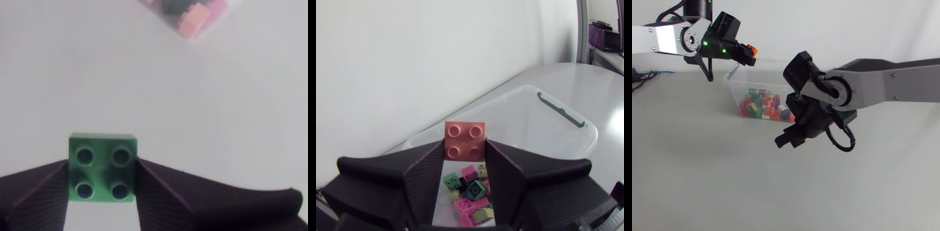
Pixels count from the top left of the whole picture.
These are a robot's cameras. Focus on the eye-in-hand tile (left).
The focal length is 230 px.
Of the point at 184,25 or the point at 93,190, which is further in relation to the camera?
the point at 184,25

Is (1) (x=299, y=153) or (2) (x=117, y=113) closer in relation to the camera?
(2) (x=117, y=113)

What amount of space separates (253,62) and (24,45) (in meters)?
0.29

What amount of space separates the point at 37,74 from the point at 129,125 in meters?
0.11

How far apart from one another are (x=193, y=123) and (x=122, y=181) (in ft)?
0.51

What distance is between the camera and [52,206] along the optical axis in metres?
0.07

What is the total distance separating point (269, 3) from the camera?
32.7cm

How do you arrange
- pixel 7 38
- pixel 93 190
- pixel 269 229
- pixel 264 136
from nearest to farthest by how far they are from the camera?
pixel 269 229 → pixel 93 190 → pixel 7 38 → pixel 264 136

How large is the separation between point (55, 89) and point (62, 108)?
0.069 feet

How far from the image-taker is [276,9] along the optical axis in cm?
32.8

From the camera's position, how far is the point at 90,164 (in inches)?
3.78

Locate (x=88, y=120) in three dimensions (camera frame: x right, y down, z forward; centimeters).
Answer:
(-6.3, 0.5, 21.8)

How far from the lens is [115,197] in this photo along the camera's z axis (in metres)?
0.10

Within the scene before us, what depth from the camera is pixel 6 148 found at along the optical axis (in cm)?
19.1

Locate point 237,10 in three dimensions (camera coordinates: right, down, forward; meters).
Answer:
(0.130, -0.149, 0.300)

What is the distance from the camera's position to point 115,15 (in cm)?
25.0

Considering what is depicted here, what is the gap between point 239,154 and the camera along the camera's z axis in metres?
0.25
